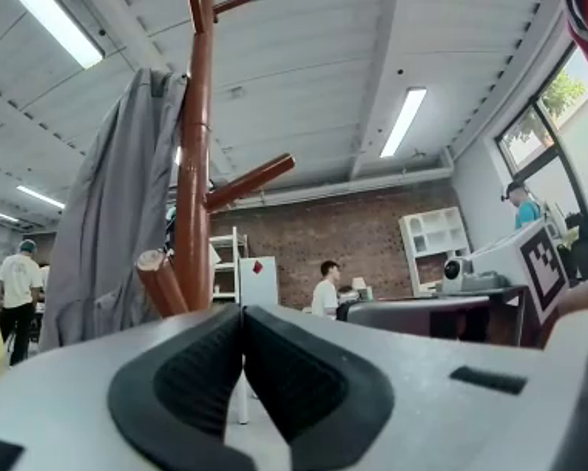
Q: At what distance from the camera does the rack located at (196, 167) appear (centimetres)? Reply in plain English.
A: The rack located at (196, 167) is at a depth of 21.1 cm.
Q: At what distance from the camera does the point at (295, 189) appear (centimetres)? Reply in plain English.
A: The point at (295, 189) is at a depth of 419.3 cm.
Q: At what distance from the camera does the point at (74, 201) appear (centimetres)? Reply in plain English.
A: The point at (74, 201) is at a depth of 17.3 cm.
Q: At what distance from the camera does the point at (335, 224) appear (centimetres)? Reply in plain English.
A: The point at (335, 224) is at a depth of 403.1 cm.
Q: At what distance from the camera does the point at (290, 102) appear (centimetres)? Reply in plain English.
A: The point at (290, 102) is at a depth of 225.1 cm.
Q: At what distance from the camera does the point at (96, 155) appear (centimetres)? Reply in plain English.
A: The point at (96, 155) is at a depth of 18.8 cm.
